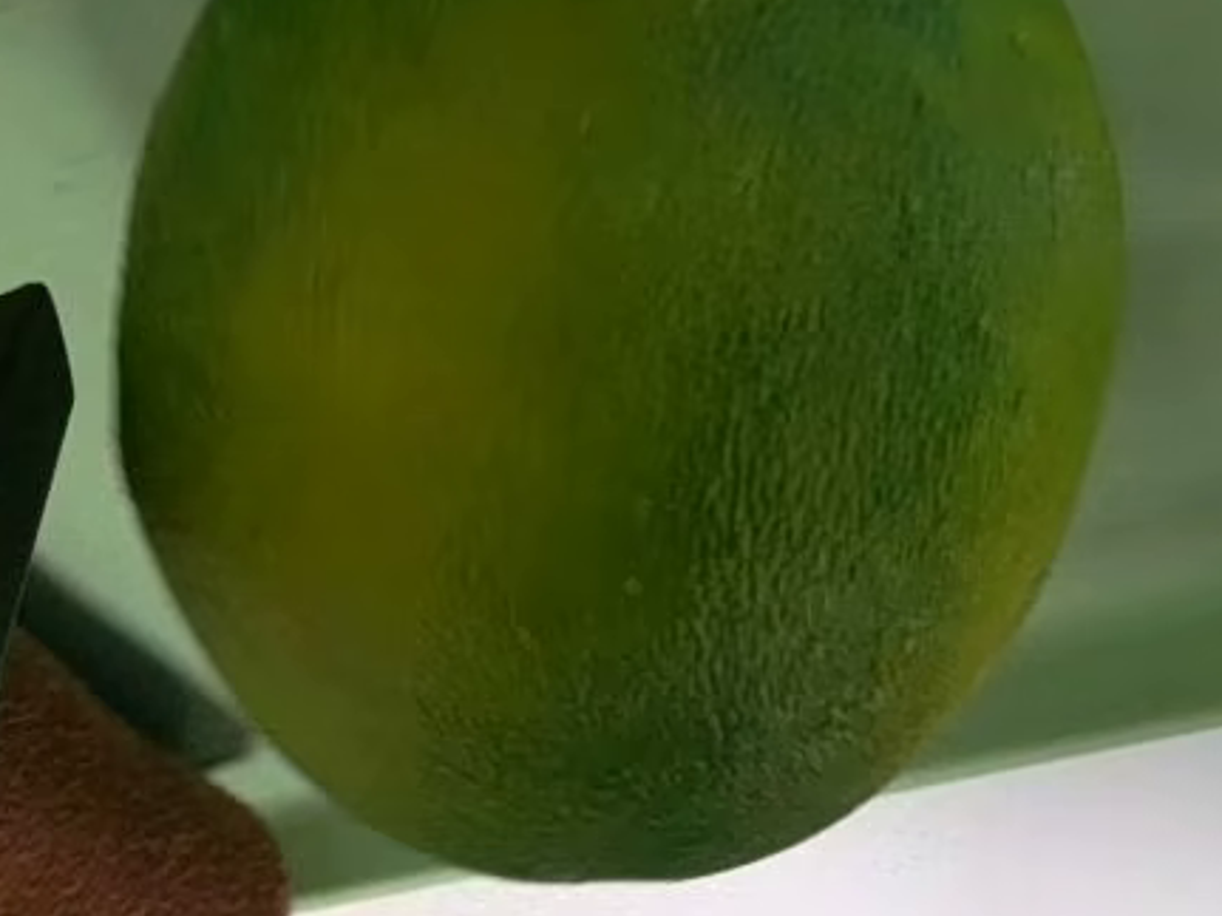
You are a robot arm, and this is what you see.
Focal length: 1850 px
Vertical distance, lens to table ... 126 mm.
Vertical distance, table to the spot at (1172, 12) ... 0 mm.
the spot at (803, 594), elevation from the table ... 64 mm.
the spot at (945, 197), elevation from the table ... 52 mm.
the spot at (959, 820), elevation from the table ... 0 mm.
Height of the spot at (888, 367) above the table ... 58 mm.
